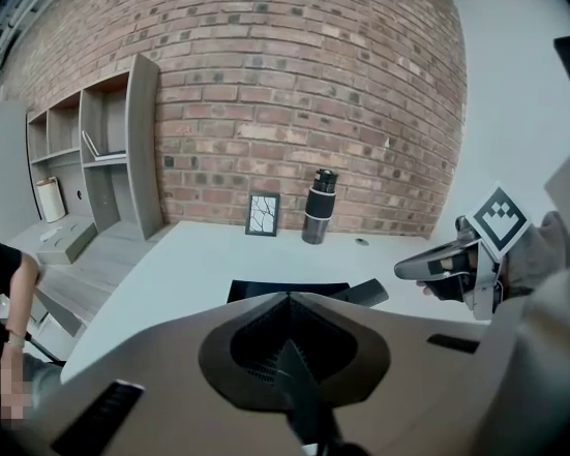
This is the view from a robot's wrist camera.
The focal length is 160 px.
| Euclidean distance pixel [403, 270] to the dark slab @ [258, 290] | 25.1 cm |
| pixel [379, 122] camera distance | 44.2 cm |
